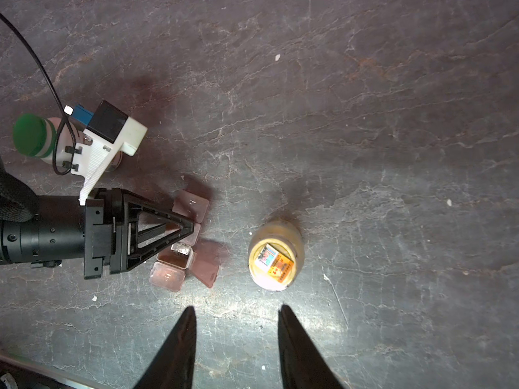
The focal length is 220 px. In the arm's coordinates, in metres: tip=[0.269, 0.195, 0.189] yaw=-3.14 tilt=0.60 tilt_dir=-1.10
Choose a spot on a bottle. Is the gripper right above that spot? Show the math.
Bottle: pixel (276, 247)
Going straight down, the gripper lands at: (263, 269)
Offset right in the picture: about 0.010 m
Offset up in the picture: about 0.015 m
Picture right, in the arm's axes = (cos(yaw), sin(yaw)) = (cos(-3.14), sin(-3.14)) = (-1.000, -0.002)
Picture up, in the arm's axes = (-sin(yaw), cos(yaw)) = (0.002, -1.000)
Move = offset right * picture right + offset up * picture up = 0.010 * (-1.000, -0.002) + 0.015 * (0.002, -1.000) = (-0.010, -0.015) m
New position = tip + move = (0.269, 0.195) + (-0.010, -0.015) = (0.259, 0.180) m
Length of the move = sqrt((-0.010)^2 + (-0.015)^2) = 0.018 m
Lined up (within 0.02 m)? 0.018 < 0.02, so yes
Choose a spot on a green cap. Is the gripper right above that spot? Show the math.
Green cap: pixel (29, 130)
Going straight down, the gripper lands at: (263, 269)
Offset right in the picture: about -0.233 m
Offset up in the picture: about 0.118 m
Picture right, in the arm's axes = (cos(yaw), sin(yaw)) = (cos(-3.14), sin(-3.14)) = (-1.000, -0.002)
Picture up, in the arm's axes = (-sin(yaw), cos(yaw)) = (0.002, -1.000)
Move = offset right * picture right + offset up * picture up = -0.233 * (-1.000, -0.002) + 0.118 * (0.002, -1.000) = (0.233, -0.118) m
New position = tip + move = (0.269, 0.195) + (0.233, -0.118) = (0.502, 0.077) m
Length of the move = sqrt(0.233^2 + (-0.118)^2) = 0.261 m
Lined up (within 0.02 m)? 0.261 >= 0.02, so no
